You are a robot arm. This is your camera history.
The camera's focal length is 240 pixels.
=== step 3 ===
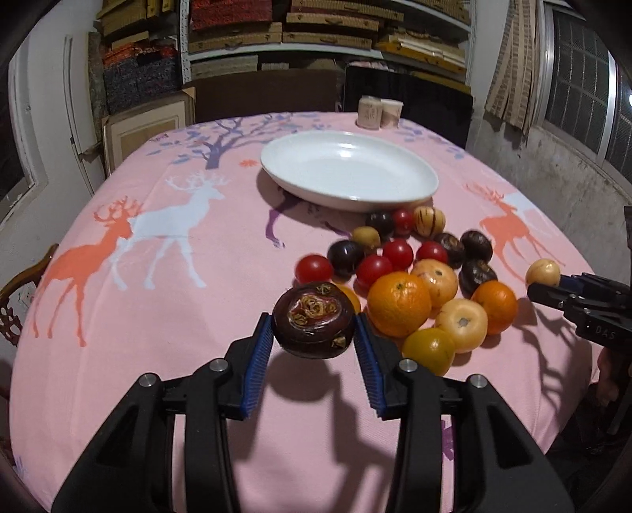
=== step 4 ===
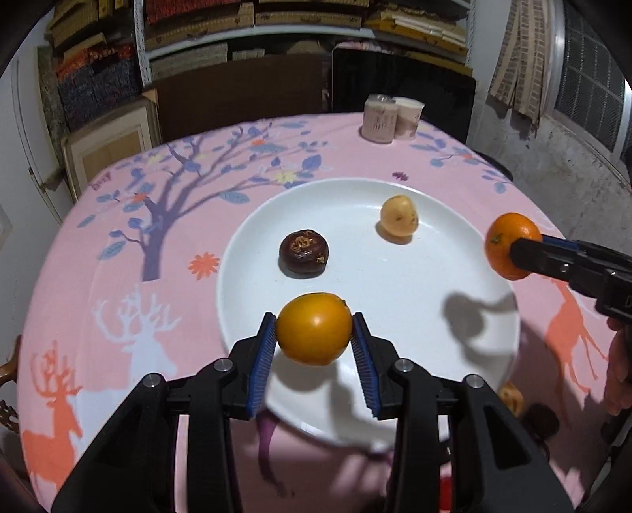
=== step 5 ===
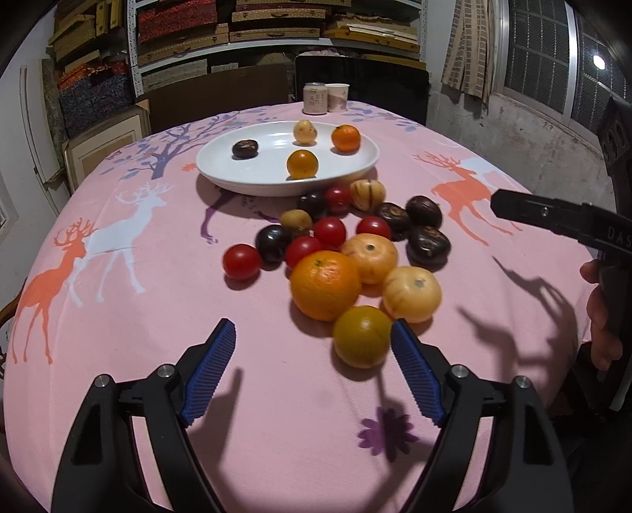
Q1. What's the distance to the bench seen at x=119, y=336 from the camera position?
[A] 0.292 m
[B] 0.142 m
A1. B

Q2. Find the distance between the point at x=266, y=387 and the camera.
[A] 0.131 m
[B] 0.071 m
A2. A

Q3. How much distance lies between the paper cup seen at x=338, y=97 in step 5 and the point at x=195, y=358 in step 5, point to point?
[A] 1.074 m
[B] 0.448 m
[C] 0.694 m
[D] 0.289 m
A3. C

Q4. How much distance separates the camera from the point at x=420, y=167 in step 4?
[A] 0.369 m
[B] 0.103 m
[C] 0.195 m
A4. A

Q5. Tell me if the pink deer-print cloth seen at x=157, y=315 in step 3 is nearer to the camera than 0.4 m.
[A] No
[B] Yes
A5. B

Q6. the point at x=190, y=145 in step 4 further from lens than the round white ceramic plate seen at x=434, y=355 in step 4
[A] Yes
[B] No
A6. A

